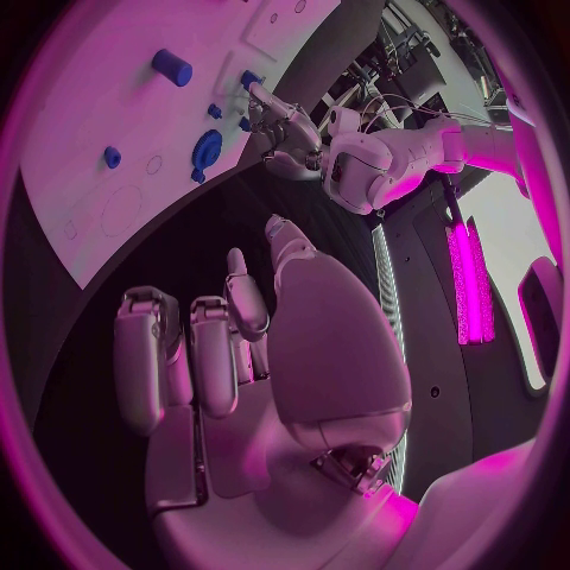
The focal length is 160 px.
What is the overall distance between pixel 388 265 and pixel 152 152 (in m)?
2.251

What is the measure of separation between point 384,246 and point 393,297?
810mm

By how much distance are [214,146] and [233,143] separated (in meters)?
0.094

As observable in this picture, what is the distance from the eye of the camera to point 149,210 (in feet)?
0.610

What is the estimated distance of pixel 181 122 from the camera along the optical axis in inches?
5.31

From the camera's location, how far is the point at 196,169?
228mm

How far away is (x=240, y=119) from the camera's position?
9.22 inches

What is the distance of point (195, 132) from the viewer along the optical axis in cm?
16.9

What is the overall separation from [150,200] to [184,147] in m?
0.078

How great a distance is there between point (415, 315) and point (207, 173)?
1.705 metres

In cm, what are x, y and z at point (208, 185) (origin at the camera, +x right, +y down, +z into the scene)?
(-17.2, -18.8, 32.9)

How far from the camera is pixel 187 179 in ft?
0.757

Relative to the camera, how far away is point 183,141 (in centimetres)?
16.2

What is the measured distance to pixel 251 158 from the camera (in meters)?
0.423

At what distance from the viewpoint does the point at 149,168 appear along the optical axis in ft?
0.449

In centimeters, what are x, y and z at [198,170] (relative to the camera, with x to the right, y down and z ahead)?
(-14.2, -15.9, 22.9)

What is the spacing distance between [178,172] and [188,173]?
27 mm

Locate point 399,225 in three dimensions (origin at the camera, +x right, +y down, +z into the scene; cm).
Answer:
(178.8, -72.3, 196.7)
